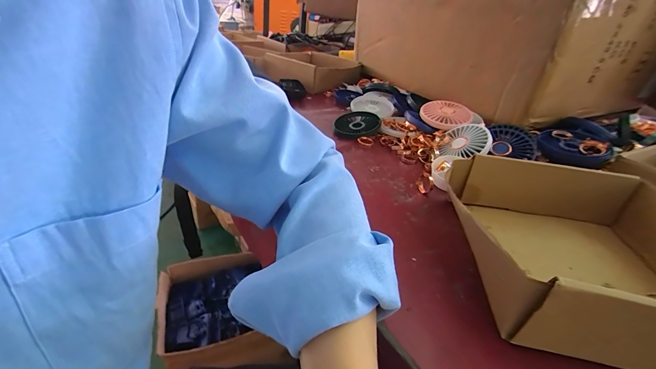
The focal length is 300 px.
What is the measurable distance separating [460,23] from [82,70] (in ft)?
1.819

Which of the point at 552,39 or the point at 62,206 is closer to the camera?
the point at 62,206

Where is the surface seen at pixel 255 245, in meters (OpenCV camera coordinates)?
(-0.106, 0.089, 0.441)

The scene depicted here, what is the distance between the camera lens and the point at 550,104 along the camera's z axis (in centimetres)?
68.7

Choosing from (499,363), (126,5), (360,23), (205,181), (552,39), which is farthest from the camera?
(360,23)

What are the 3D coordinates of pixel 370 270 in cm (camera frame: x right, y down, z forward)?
(2.7, 5.5, 19.3)

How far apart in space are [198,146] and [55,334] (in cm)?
15.5

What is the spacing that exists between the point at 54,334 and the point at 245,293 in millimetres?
118

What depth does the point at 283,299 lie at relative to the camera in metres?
0.188

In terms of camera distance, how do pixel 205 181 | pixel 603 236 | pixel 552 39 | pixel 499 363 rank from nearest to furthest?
1. pixel 499 363
2. pixel 205 181
3. pixel 603 236
4. pixel 552 39

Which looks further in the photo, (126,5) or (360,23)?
(360,23)

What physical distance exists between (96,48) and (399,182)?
0.358 metres

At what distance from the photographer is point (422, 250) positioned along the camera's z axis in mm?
311

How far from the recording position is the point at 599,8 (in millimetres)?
470

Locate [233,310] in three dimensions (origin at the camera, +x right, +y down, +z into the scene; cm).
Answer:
(-6.9, 9.3, 22.1)

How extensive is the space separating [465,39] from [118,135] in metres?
0.547

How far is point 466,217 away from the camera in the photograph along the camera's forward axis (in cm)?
27.9

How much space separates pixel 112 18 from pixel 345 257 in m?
0.202

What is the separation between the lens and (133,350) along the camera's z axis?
0.759 ft

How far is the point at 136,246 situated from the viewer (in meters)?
0.204

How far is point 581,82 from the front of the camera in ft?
1.879

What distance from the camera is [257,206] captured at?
0.892 feet

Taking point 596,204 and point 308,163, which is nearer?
point 308,163
